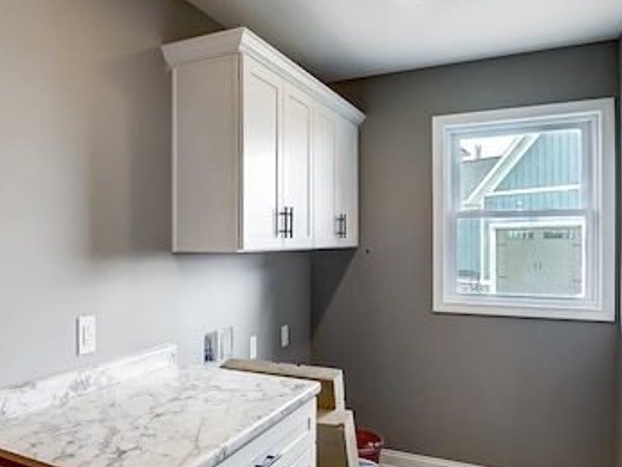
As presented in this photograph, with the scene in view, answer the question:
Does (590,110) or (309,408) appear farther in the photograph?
(590,110)

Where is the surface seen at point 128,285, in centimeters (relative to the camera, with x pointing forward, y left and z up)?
(192, 69, -20)

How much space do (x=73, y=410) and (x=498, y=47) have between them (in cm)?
282

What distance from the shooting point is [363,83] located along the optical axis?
11.7ft

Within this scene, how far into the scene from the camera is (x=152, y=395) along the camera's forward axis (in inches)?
66.4

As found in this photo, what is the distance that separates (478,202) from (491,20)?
107 cm

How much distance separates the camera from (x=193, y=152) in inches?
84.1

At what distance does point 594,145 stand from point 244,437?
8.68 ft

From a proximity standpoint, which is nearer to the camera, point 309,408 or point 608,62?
point 309,408

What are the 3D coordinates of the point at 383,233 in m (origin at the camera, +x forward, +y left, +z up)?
(3.50, -0.43, 0.00)

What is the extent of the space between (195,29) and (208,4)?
0.12m

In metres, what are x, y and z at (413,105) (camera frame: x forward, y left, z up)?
(3.45, -0.60, 0.78)

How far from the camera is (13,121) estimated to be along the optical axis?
4.84 feet

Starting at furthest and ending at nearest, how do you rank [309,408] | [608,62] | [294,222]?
[608,62] > [294,222] > [309,408]

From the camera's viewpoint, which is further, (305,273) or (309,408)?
(305,273)

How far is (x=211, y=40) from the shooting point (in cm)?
206

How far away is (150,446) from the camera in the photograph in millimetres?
1271

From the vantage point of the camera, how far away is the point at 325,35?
2797mm

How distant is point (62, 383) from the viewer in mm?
1578

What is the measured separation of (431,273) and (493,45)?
130 cm

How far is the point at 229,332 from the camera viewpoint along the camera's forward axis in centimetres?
259

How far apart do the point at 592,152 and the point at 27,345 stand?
2991 mm

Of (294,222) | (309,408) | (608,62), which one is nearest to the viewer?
(309,408)
